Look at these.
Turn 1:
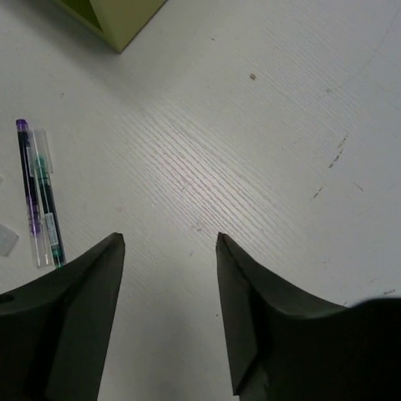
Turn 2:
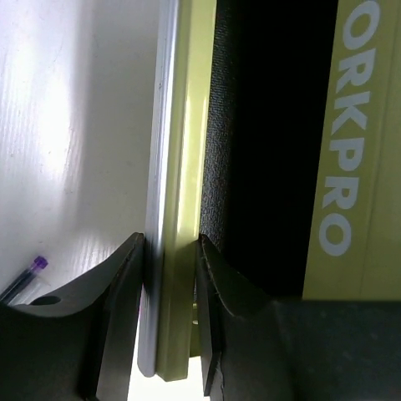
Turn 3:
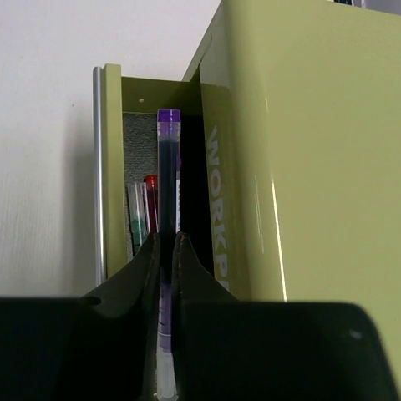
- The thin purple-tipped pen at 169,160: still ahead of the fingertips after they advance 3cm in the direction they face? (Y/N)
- N
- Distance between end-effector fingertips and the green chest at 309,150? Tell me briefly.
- That's about 9.0cm.
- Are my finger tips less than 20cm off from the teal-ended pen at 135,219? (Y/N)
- Y
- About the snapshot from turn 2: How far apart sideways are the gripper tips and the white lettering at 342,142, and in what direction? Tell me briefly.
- I'd say 7.2cm to the right.
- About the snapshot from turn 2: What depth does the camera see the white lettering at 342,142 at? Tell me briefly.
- That's 13.5cm.
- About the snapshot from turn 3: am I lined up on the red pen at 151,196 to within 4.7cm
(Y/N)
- N
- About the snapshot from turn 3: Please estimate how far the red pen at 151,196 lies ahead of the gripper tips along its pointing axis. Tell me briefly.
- That'd be 9.0cm.
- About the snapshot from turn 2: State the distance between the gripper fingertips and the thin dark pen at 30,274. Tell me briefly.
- The gap is 14.4cm.
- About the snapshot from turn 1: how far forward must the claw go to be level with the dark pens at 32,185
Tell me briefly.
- 12.4cm.
